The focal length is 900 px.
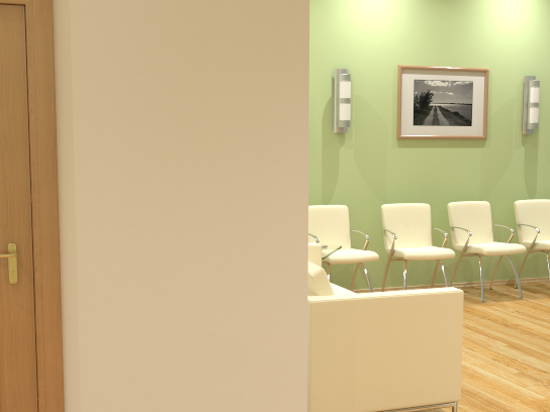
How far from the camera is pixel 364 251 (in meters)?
7.82

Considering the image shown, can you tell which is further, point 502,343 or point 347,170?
point 347,170

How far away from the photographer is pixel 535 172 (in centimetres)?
908

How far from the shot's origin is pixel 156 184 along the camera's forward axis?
363 cm

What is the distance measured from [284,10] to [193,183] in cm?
81

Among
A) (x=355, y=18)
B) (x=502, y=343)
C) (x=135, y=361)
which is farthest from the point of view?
(x=355, y=18)

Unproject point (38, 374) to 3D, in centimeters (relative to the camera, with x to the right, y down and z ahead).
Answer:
(-92, 66, 352)

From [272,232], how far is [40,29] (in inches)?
47.8

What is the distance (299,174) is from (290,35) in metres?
0.58

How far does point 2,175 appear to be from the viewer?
3.44 metres

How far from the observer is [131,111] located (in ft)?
11.7

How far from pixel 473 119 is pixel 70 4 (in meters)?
5.98

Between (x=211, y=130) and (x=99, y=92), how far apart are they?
1.53ft

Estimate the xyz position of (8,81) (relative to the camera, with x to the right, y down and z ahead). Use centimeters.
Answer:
(-99, -46, 343)

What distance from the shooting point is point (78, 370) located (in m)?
3.59

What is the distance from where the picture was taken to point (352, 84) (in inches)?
328

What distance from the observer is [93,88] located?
139 inches

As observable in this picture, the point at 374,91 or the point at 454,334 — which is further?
the point at 374,91

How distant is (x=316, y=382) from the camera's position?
4405 mm

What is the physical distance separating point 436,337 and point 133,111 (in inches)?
79.9

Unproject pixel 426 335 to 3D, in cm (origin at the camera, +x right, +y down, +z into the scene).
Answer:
(78, 67, 459)

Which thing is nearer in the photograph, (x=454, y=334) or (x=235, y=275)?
(x=235, y=275)

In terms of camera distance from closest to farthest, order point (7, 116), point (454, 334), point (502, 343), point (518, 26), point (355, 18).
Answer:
point (7, 116), point (454, 334), point (502, 343), point (355, 18), point (518, 26)
